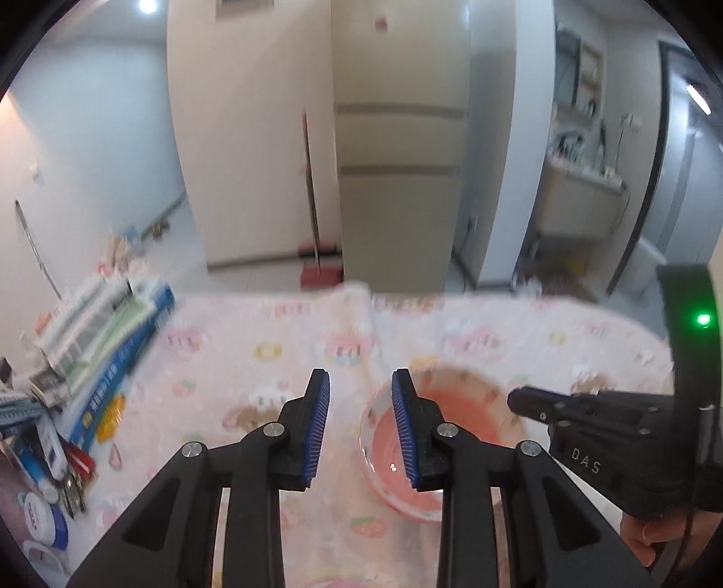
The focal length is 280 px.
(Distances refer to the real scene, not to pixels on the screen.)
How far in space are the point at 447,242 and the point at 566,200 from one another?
30.92 inches

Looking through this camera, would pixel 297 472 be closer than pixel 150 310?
Yes

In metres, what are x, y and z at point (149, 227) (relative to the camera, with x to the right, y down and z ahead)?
(-2.334, -0.859, 2.319)

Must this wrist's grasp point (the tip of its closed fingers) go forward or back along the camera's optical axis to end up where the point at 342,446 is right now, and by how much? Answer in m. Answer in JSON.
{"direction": "forward", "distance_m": 0.096}

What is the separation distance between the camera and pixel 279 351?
12.29 inches

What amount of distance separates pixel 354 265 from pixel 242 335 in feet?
3.112

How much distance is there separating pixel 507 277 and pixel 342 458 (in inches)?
62.01

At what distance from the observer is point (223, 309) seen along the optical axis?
36.5 centimetres

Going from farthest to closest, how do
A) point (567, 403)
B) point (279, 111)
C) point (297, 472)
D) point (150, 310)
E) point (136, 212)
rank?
point (136, 212) > point (279, 111) > point (150, 310) > point (567, 403) > point (297, 472)

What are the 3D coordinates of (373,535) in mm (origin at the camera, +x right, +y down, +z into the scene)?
(10, 180, 162)

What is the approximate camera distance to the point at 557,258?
6.081ft

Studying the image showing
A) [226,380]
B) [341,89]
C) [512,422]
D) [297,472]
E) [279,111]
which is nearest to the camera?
[297,472]

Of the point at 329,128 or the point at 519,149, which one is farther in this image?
the point at 329,128

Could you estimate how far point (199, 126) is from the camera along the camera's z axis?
1.089 metres

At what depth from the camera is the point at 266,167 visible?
4.301 feet

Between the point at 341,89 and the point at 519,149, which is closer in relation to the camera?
the point at 341,89

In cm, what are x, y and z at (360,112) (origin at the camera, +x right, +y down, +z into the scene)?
(-0.1, -67.6, 81.0)

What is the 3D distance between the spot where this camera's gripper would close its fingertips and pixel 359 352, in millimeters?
174

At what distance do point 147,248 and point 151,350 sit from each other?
2.651m

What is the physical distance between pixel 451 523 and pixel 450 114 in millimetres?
1130

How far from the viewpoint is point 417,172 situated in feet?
3.205

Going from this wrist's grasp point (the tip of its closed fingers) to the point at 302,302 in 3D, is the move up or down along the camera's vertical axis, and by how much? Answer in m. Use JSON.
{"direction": "up", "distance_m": 0.038}

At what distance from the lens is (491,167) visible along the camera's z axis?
1151mm

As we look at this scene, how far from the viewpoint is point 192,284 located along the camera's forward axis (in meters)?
1.618

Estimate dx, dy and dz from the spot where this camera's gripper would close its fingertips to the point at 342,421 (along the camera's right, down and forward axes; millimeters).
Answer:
(-18, 75, 116)

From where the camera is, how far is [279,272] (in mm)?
1674

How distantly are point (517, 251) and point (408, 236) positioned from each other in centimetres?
69.0
